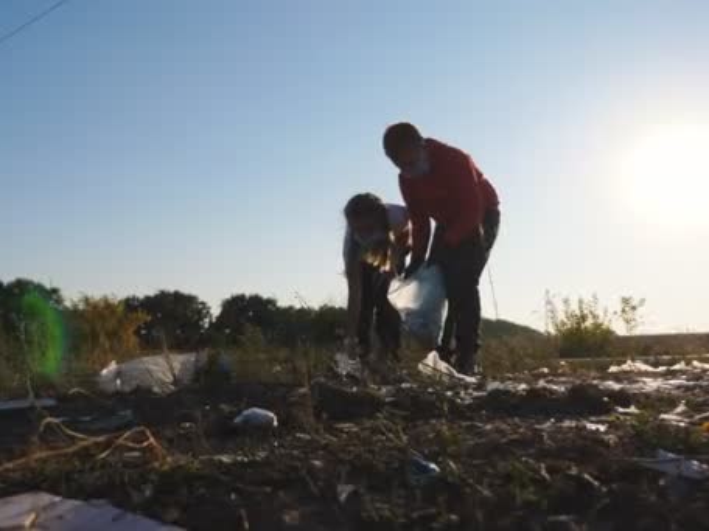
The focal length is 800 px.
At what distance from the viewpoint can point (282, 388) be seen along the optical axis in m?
3.43

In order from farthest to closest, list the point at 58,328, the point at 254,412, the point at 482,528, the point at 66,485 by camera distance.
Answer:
1. the point at 58,328
2. the point at 254,412
3. the point at 66,485
4. the point at 482,528

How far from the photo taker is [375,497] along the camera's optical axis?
5.13 ft

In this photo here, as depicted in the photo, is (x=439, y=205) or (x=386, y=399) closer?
(x=386, y=399)

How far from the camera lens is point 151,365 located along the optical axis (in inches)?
175

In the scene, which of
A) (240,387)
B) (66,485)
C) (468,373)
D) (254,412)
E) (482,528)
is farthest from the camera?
(468,373)

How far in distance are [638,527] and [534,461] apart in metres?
0.34

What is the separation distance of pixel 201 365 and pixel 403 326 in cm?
151

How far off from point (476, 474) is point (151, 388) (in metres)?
2.37

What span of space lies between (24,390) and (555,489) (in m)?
3.36

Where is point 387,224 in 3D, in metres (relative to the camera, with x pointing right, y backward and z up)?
(0.20, -4.89, 0.25)

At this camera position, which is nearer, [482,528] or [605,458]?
[482,528]

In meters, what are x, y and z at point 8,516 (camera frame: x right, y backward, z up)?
(-0.69, -1.58, -0.50)

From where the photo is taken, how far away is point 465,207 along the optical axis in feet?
15.6

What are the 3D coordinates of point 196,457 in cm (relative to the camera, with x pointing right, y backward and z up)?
(-39, -199, -48)

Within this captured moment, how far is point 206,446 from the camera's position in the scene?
2.08 metres

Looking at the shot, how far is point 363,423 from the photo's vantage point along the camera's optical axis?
2419 mm

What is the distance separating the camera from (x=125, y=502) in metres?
1.63

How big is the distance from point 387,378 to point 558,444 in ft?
5.15

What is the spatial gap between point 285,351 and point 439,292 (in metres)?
1.17

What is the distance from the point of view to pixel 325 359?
168 inches

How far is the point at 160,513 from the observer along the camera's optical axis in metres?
1.55
